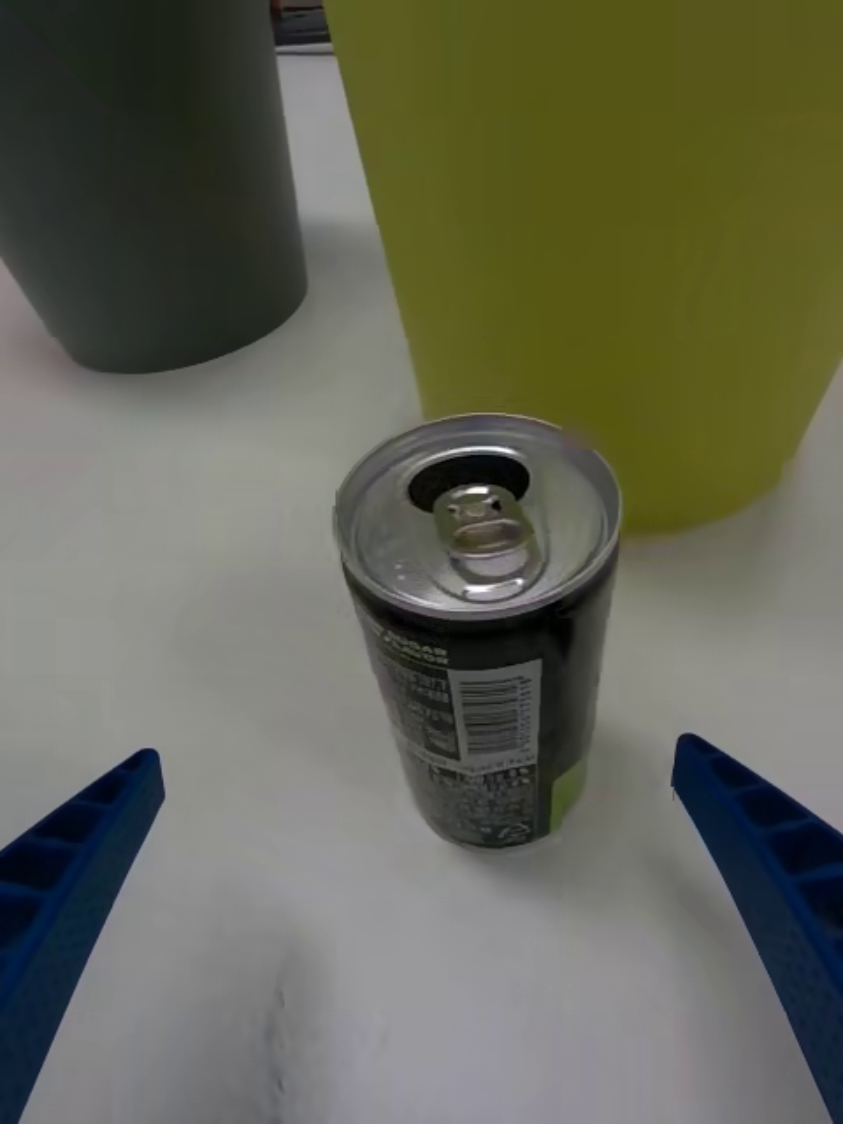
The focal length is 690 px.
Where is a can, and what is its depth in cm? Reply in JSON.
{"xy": [480, 626], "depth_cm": 11.0}
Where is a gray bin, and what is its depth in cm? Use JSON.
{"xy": [151, 176], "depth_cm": 30.5}
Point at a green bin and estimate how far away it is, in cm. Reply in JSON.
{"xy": [615, 227], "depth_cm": 16.9}
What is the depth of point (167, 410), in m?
0.349
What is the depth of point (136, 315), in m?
0.351
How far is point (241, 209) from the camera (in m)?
0.341
